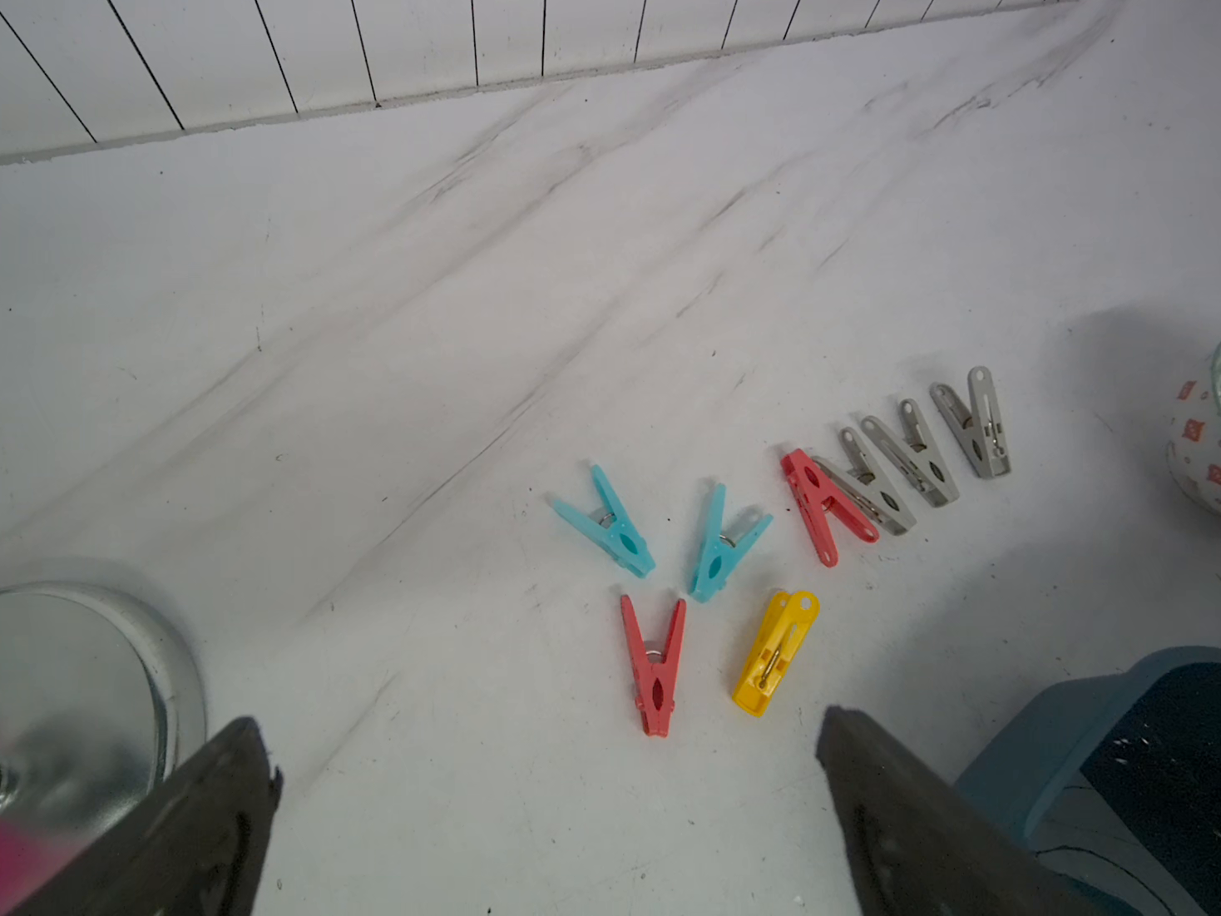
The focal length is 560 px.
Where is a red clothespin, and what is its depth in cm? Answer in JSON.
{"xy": [654, 671], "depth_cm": 24.7}
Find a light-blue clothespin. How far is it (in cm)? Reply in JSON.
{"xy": [615, 532], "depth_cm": 26.9}
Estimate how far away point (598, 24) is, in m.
0.409
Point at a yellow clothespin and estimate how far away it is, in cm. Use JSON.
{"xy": [793, 609], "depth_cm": 24.6}
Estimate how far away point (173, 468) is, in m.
0.280
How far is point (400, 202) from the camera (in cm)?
35.6
